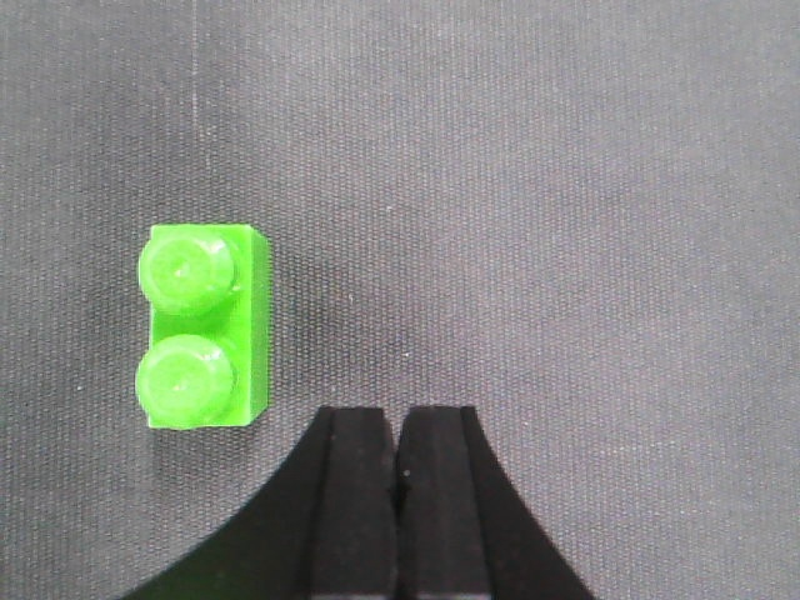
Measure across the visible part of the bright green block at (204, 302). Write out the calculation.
Actual span: about 5.8 cm
Edge pixels: (201, 426), (206, 226)
Span in pixels = sqrt((206 - 201)^2 + (426 - 226)^2) = 200 px
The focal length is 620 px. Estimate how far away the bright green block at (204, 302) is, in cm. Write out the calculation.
Depth = focal length * actual span / span in pixels = 620 * 5.8 / 200 = 18.0 cm
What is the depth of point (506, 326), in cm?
22.8
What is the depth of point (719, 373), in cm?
22.8
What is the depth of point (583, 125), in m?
0.23
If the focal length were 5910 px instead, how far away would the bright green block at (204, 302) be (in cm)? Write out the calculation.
Depth = focal length * actual span / span in pixels = 5910 * 5.8 / 200 = 171.4 cm
